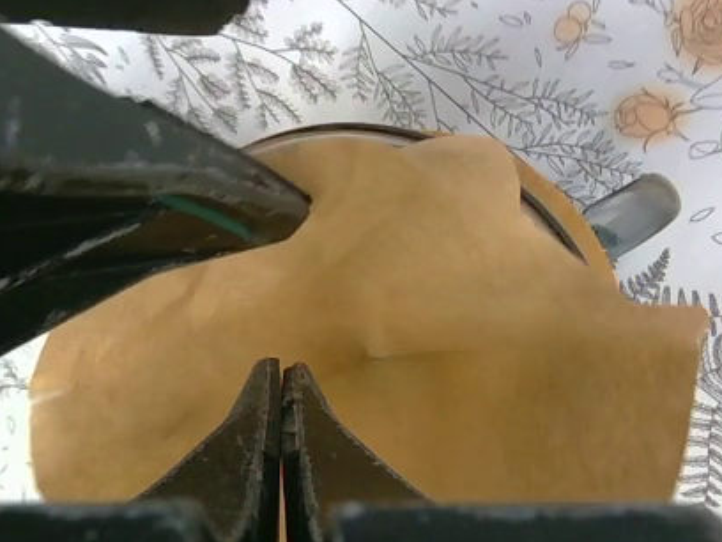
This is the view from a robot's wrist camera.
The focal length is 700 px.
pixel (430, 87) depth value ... 296 mm.
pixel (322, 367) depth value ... 157 mm.
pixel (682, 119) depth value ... 274 mm.
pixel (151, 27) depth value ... 138 mm.
